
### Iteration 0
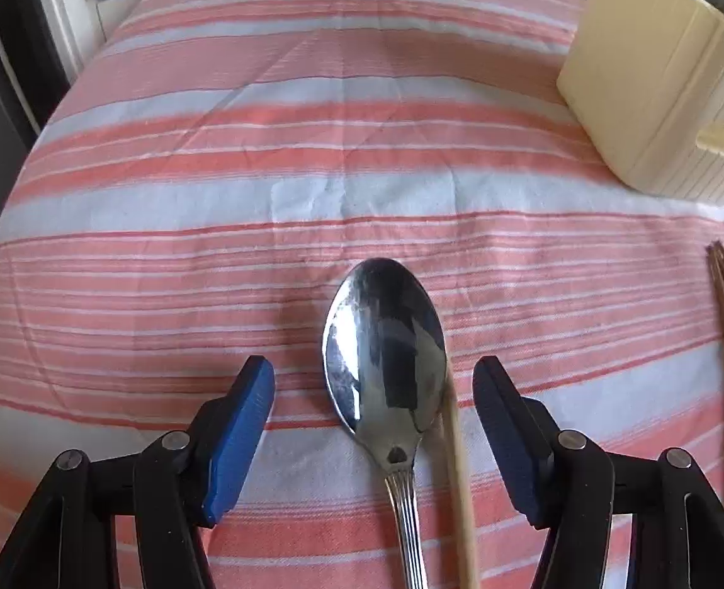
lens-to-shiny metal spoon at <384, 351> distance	11.8 cm
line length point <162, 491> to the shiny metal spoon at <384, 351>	7.5 cm

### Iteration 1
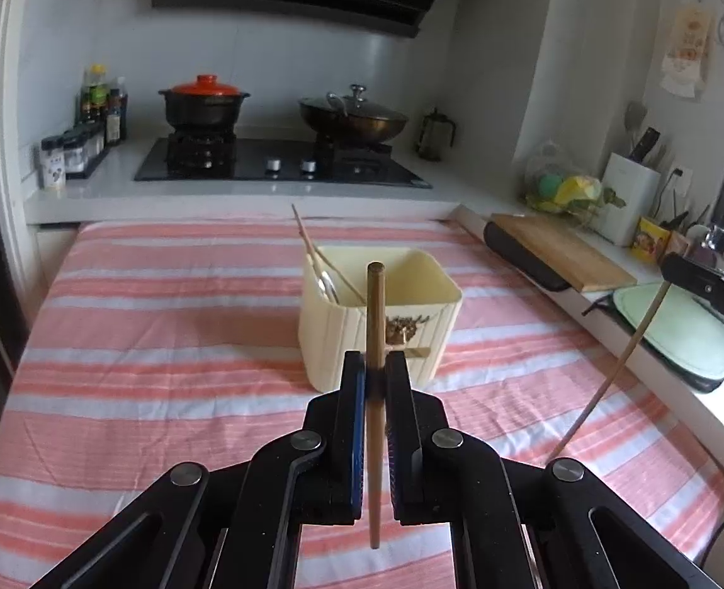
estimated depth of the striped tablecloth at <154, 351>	41.3 cm

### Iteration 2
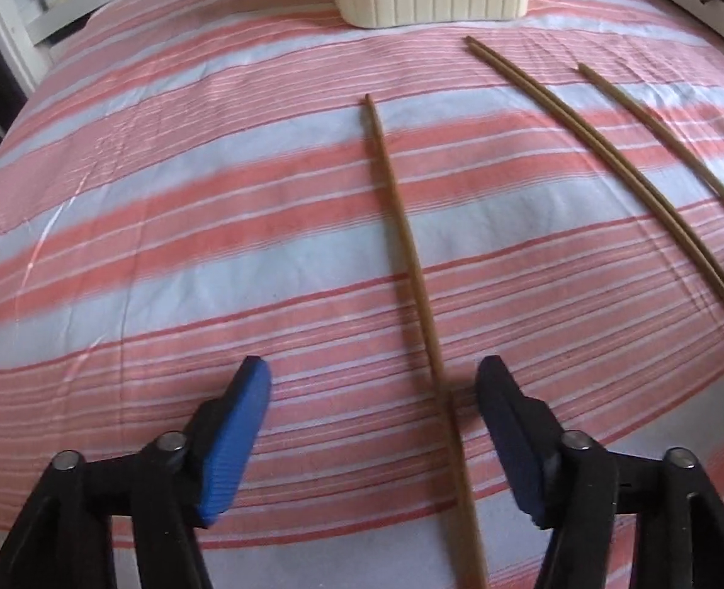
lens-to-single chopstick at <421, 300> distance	13.3 cm

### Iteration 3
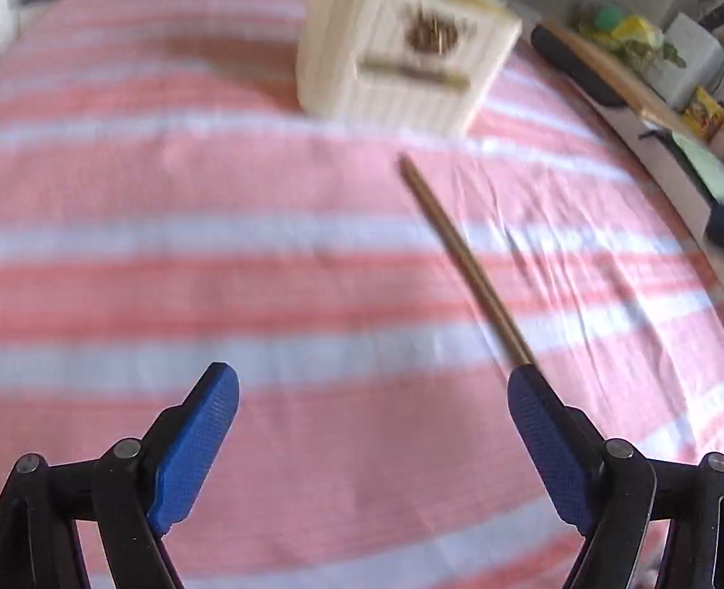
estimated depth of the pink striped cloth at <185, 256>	19.7 cm
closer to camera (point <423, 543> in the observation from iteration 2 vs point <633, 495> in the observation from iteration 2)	point <633, 495> in the observation from iteration 2
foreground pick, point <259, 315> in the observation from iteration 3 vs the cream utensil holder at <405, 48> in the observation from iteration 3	point <259, 315> in the observation from iteration 3
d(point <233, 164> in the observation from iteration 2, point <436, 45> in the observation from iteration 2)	15.5 cm
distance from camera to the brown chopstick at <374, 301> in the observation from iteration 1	13.4 cm
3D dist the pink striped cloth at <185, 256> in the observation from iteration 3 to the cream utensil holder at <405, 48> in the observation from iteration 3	20.3 cm
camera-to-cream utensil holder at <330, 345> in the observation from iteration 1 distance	38.6 cm
